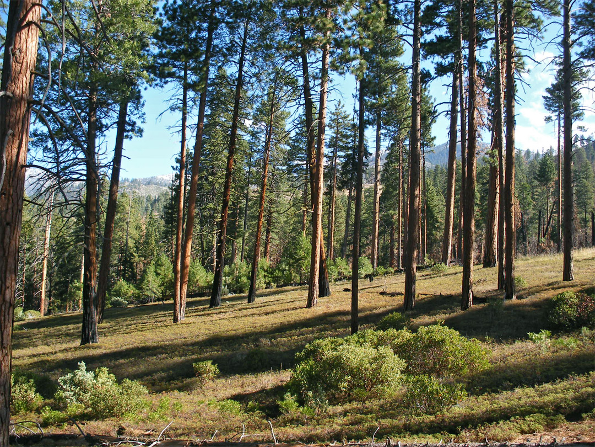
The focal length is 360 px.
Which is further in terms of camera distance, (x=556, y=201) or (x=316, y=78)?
(x=556, y=201)

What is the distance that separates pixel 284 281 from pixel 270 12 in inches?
752

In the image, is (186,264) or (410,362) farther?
(186,264)

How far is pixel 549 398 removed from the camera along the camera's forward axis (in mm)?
5871

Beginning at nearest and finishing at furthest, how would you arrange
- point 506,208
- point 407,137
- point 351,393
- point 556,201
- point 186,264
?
point 351,393 → point 506,208 → point 186,264 → point 407,137 → point 556,201

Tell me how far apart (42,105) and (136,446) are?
473cm

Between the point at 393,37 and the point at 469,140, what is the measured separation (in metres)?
4.46

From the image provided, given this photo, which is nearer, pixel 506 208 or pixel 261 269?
pixel 506 208

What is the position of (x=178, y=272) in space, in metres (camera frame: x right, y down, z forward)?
(-5.56, 2.27, 16.66)

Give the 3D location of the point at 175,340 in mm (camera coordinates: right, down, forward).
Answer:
(-4815, 4619, 14109)

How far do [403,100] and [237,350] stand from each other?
16528 millimetres

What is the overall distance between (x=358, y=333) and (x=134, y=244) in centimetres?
5282

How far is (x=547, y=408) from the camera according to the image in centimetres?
557

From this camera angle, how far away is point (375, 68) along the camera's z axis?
1250 cm

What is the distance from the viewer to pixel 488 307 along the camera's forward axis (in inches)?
488

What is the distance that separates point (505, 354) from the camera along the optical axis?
28.7 ft

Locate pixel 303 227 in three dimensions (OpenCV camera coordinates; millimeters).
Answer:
(563, 349, 34812)

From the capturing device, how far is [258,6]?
1725cm

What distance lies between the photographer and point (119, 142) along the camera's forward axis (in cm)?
1891

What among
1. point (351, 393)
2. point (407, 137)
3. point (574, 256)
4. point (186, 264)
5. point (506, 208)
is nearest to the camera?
point (351, 393)

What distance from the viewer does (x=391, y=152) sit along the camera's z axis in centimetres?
3153

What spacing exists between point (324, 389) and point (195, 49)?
621 inches

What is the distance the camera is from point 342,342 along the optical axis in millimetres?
8945
